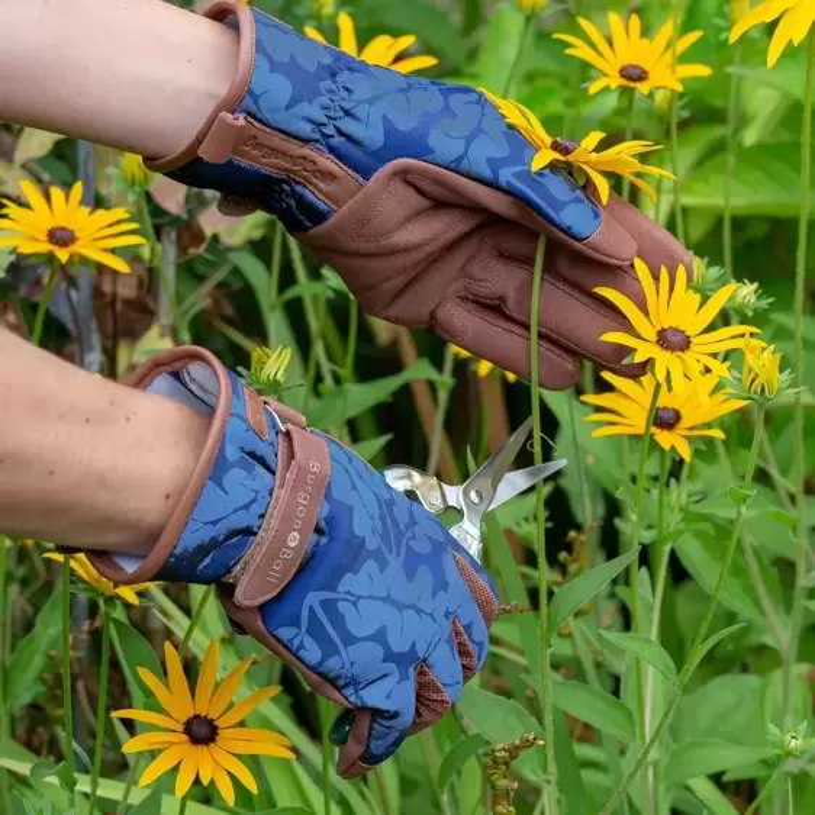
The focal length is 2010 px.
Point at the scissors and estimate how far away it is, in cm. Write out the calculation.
Position in the image: (474, 487)
Endpoints: (395, 489), (566, 461)
Apparent size = √((566 - 395)² + (489 - 461)²) = 173 px
Actual size ≈ 7.8 cm
Depth = focal length · actual size / apparent size = 2010 · 7.8 / 173 = 90.6 cm
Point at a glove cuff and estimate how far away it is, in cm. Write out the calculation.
Position in the image: (231, 486)
Endpoints: (231, 373), (237, 602)
Apparent size = √((237 - 231)² + (602 - 373)²) = 229 px
Actual size ≈ 9.1 cm
Depth = focal length · actual size / apparent size = 2010 · 9.1 / 229 = 79.9 cm
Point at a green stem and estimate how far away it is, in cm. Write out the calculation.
Position in the image: (543, 527)
Endpoints: (538, 240), (551, 814)
Apparent size = √((551 - 538)² + (814 - 240)²) = 574 px
Actual size ≈ 23.2 cm
Depth = focal length · actual size / apparent size = 2010 · 23.2 / 574 = 81.2 cm
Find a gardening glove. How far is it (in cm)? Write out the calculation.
Position in the image: (318, 561)
Endpoints: (138, 370), (451, 704)
Apparent size = √((451 - 138)² + (704 - 370)²) = 458 px
Actual size ≈ 18.5 cm
Depth = focal length · actual size / apparent size = 2010 · 18.5 / 458 = 81.2 cm
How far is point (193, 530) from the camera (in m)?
0.774
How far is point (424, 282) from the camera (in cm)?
95.9
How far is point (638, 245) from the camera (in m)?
0.924
